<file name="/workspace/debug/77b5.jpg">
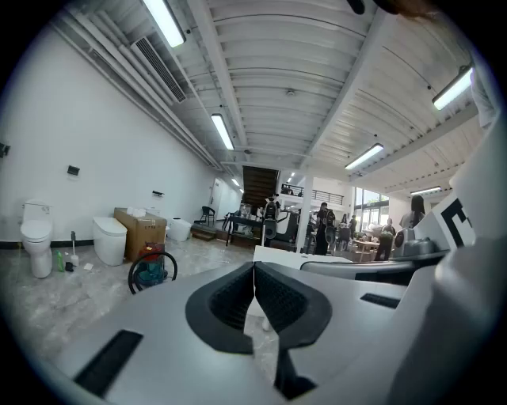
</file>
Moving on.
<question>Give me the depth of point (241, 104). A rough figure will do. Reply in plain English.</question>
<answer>Roughly 6 ft.</answer>
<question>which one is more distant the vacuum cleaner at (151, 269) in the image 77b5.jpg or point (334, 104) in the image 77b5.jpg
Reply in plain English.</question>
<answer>Point (334, 104) in the image 77b5.jpg.</answer>
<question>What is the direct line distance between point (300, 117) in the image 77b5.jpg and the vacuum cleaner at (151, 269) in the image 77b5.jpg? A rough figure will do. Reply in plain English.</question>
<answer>10 ft</answer>
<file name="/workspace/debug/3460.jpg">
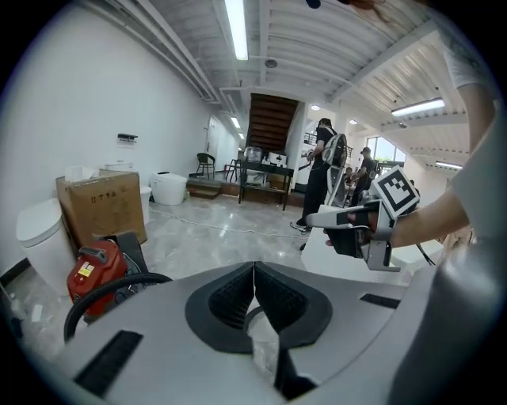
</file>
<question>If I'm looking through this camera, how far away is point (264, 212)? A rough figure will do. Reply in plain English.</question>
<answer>I'd say 7 ft.</answer>
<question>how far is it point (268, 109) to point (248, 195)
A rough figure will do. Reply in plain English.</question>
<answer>roughly 8 ft</answer>
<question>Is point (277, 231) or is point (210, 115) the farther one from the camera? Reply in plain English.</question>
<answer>It's point (210, 115).</answer>
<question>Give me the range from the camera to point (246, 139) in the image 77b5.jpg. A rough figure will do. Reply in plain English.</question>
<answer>Maybe 9 ft.</answer>
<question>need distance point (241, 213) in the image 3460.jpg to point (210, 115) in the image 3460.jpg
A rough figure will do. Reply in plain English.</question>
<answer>My estimate is 11 ft.</answer>
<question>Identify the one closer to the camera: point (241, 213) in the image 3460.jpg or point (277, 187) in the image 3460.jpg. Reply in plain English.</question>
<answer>point (241, 213) in the image 3460.jpg</answer>
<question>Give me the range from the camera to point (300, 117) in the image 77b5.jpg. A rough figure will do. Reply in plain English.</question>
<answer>That's 6 ft.</answer>
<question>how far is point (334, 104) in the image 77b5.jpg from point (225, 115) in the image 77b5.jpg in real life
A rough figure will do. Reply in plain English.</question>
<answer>That's roughly 7 ft.</answer>
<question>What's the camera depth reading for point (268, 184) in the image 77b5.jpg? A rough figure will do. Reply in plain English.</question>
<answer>Maybe 15 ft.</answer>
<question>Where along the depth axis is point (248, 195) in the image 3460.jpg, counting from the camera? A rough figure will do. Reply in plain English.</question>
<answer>About 9 ft from the camera.</answer>
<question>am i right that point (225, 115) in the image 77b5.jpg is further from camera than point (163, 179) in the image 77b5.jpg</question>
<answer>No</answer>
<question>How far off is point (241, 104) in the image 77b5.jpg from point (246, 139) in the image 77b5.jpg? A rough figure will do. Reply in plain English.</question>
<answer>My estimate is 4 ft.</answer>
